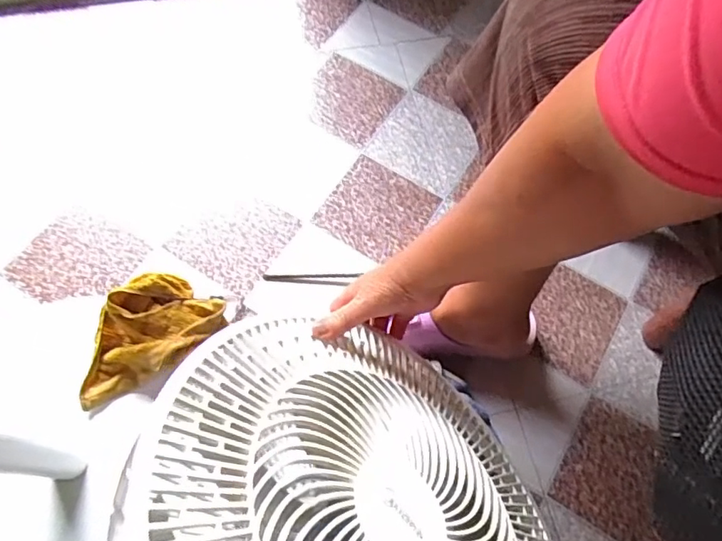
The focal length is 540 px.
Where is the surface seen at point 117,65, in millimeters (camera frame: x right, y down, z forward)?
(-395, -332, 868)

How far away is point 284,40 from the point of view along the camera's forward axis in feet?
2.829

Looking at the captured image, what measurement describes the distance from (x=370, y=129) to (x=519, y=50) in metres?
0.448

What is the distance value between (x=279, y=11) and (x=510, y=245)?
67.3 cm

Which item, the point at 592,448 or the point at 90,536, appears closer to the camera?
the point at 90,536

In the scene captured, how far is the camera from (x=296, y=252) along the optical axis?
710 mm

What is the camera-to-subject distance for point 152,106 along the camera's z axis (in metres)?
0.892

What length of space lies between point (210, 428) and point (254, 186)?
66.0 centimetres

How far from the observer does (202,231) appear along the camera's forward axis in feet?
2.342

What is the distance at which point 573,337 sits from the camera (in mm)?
688

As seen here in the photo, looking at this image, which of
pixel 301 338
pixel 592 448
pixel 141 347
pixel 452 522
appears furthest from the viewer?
pixel 592 448

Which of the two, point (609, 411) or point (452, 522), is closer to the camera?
point (452, 522)

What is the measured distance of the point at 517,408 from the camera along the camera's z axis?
644 millimetres

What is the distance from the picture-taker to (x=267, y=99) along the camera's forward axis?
0.894m

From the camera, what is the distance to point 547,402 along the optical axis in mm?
650

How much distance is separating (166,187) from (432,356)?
583 millimetres

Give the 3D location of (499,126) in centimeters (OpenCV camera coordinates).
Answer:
(10.7, -11.2, 41.4)

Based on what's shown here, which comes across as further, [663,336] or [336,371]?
[663,336]

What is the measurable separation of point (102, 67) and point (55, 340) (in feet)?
1.558

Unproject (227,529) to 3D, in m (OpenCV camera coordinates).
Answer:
(-0.079, 0.153, 0.316)

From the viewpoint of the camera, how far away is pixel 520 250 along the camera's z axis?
0.370 metres

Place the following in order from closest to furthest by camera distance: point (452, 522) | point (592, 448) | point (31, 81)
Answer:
point (452, 522) < point (592, 448) < point (31, 81)

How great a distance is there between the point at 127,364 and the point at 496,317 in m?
0.399
